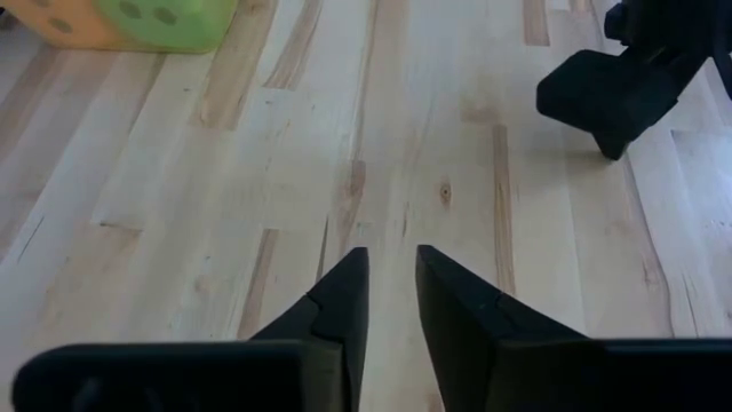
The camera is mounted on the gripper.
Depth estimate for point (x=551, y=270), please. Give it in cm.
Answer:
25.0 centimetres
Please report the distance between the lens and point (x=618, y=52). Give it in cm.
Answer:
33.5 centimetres
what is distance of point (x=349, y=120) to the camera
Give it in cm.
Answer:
30.6 centimetres
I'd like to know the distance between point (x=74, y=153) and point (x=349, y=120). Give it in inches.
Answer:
8.7 inches
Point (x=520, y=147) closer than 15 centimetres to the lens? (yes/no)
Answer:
no
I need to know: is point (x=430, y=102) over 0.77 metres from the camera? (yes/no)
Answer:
no
